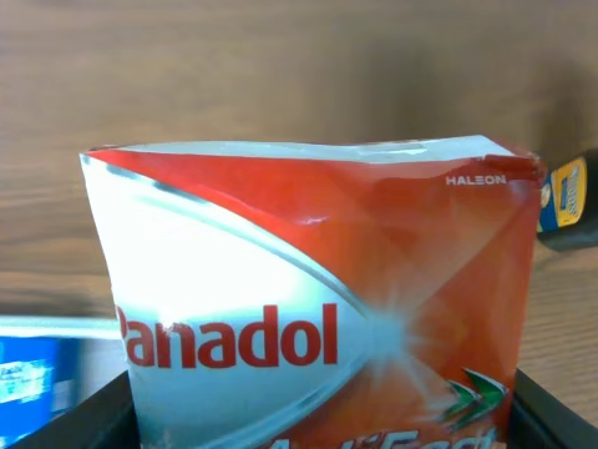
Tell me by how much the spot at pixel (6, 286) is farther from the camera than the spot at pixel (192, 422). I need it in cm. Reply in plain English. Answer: The spot at pixel (6, 286) is 23.1 cm farther back.
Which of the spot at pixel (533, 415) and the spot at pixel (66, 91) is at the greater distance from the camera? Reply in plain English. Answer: The spot at pixel (66, 91) is further.
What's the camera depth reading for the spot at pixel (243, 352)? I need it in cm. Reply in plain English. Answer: Looks like 5.9 cm.
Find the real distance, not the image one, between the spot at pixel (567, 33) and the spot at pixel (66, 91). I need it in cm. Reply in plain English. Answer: Estimated: 36.8 cm.
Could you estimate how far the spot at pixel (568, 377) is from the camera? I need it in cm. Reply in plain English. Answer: Around 23.7 cm.
